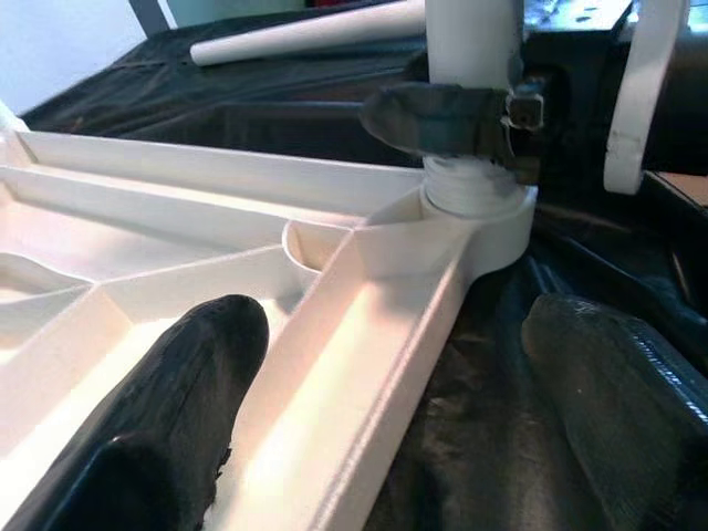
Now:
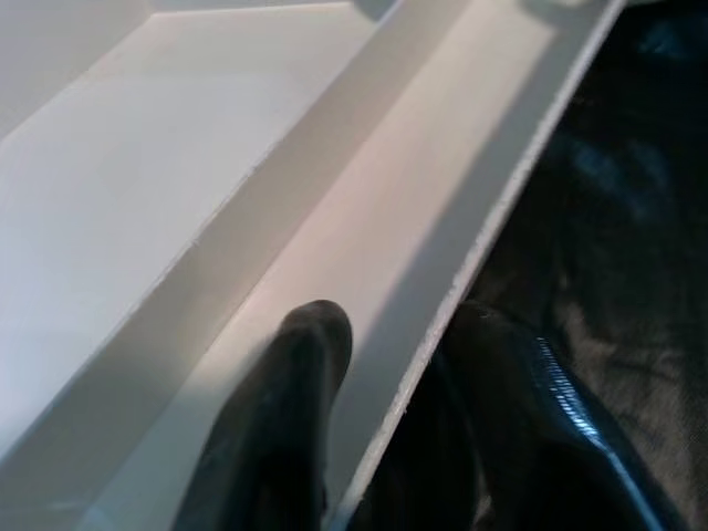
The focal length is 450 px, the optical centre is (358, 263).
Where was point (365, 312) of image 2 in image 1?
out of view
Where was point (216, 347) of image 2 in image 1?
out of view
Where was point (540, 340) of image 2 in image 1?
on the gripper
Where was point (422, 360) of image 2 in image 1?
out of view
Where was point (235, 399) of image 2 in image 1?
on the gripper
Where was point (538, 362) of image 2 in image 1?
on the gripper
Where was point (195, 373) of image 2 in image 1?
out of view
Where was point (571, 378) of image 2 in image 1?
on the gripper
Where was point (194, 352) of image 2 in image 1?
out of view
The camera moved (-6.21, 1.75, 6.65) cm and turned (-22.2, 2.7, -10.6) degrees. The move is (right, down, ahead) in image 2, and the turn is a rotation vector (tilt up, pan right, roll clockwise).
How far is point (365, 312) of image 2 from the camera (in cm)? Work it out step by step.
Same point in image 1: out of view, so can't triangulate
Depth by eye ≈ 12.5 cm
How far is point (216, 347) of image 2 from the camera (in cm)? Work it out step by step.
Same point in image 1: out of view, so can't triangulate
Depth by eye ≈ 12.8 cm
